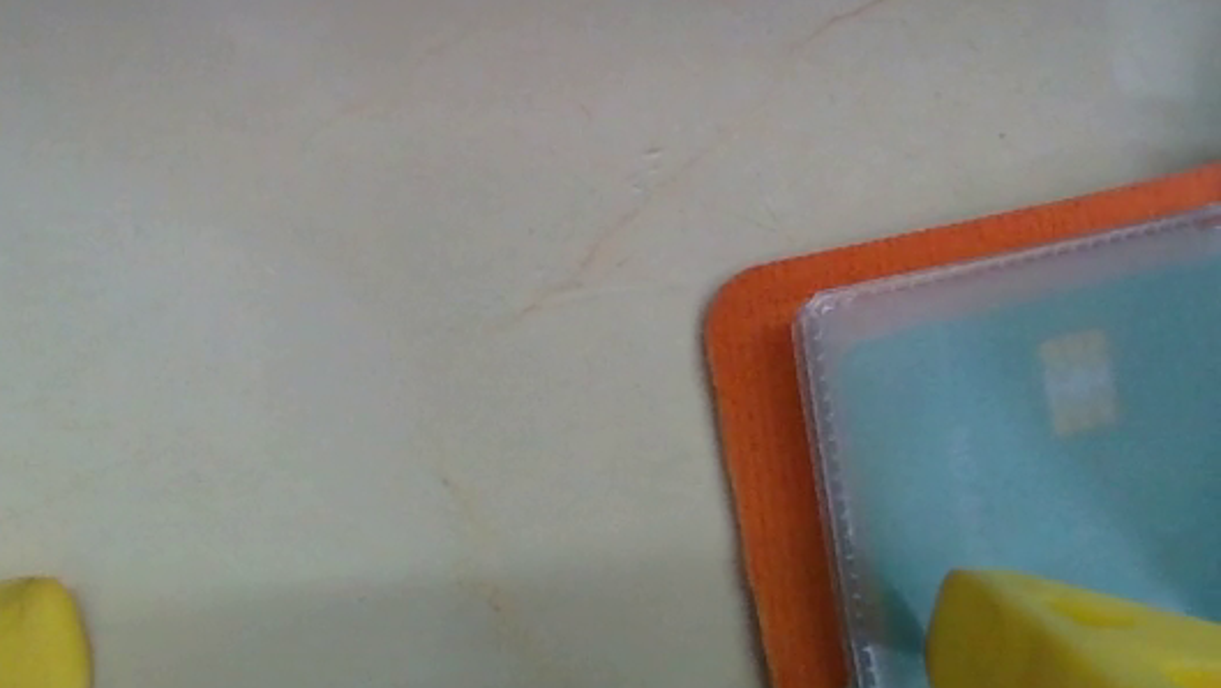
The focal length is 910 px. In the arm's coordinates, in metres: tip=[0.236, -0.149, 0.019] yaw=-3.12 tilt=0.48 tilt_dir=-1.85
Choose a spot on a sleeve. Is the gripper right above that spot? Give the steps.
Sleeve: pixel (1037, 423)
Where the gripper would land: (491, 603)
Gap right in the picture ≈ 0.063 m
Gap up in the picture ≈ 0.018 m
Picture right, in the arm's axes = (cos(yaw), sin(yaw)) = (cos(-3.12), sin(-3.12)) = (-1.000, -0.022)
Picture up, in the arm's axes = (-sin(yaw), cos(yaw)) = (0.022, -1.000)
Move = gap right × picture right + gap up × picture up = 0.063 × (-1.000, -0.022) + 0.018 × (0.022, -1.000) = (-0.063, -0.019) m
New position = tip + move = (0.236, -0.149) + (-0.063, -0.019) = (0.173, -0.168) m
Length of the move = √((-0.063)² + (-0.019)²) = 0.066 m
Lined up (within 0.02 m)? 0.066 ≥ 0.02, so no
